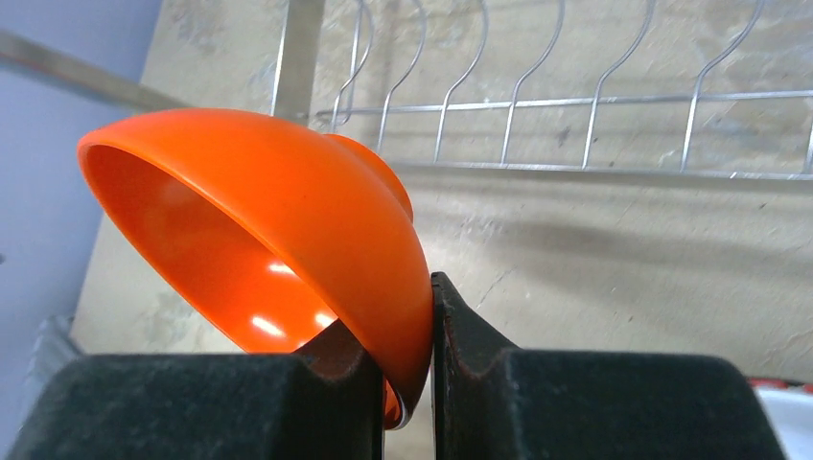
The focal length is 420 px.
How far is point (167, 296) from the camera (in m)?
0.413
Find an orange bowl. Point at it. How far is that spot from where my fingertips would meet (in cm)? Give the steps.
Where the fingertips would meet: pixel (409, 279), depth ~ 15.0 cm
Orange bowl: pixel (258, 206), depth ~ 7.4 cm
Forward = object depth - fingertip depth = 7.4 - 15.0 = -7.6 cm
Right of the fingertips ~ -2.6 cm
Down from the fingertips ~ -2.1 cm
Distance = sqrt(forward**2 + right**2 + down**2) = sqrt((-7.6)**2 + (-2.6)**2 + (-2.1)**2) = 8.3 cm
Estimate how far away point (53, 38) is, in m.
0.429
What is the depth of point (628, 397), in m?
0.032
